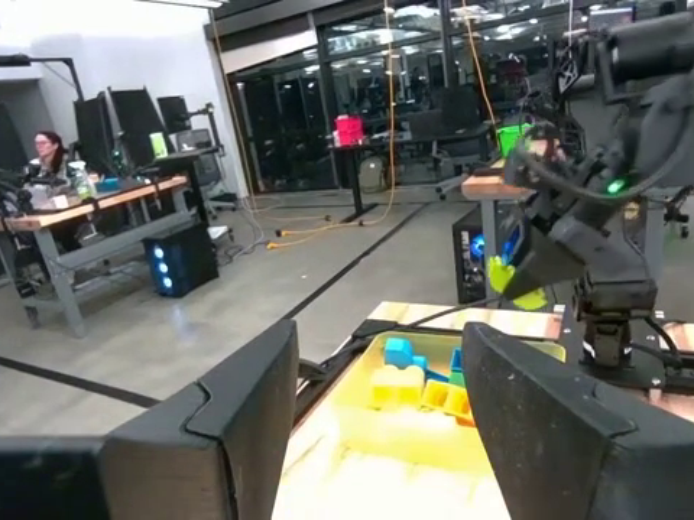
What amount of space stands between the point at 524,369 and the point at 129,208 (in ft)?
13.67

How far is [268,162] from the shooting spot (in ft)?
20.00

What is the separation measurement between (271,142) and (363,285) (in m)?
3.31

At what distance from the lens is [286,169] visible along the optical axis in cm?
601.1

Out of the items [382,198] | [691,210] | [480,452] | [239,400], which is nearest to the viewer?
[239,400]

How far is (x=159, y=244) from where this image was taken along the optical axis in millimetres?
3627

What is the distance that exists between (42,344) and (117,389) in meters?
1.14

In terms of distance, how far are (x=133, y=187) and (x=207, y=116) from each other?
169.8cm

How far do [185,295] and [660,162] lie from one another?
3.75m

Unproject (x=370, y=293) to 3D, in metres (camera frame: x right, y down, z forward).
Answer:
(0.161, 0.233, 3.211)

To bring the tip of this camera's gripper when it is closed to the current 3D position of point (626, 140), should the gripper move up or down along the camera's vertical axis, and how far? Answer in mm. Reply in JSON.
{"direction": "up", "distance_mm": 114}

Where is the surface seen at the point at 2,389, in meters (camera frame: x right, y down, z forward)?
(-2.020, 0.757, 2.682)

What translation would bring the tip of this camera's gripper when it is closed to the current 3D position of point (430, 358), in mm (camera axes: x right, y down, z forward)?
(110, 122, 561)

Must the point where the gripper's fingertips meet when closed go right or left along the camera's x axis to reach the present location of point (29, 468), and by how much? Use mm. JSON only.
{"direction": "left", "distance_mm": 33}

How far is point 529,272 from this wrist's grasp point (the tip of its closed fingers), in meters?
0.37

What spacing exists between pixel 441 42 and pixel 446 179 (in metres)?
1.42

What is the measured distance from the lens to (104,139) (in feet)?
12.40

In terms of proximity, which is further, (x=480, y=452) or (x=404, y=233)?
(x=404, y=233)

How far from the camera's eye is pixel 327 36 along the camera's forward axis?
17.367 feet

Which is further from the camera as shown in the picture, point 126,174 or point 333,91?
point 333,91

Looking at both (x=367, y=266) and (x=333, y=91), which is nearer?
(x=367, y=266)

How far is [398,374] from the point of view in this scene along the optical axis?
592 millimetres

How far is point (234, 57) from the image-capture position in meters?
5.85

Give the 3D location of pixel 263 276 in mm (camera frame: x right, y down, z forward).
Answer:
(-691, 138, 3876)

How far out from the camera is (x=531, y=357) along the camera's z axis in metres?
0.08

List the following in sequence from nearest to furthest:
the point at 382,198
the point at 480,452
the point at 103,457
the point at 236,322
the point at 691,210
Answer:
1. the point at 103,457
2. the point at 480,452
3. the point at 236,322
4. the point at 691,210
5. the point at 382,198

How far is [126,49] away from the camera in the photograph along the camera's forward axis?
5.18m
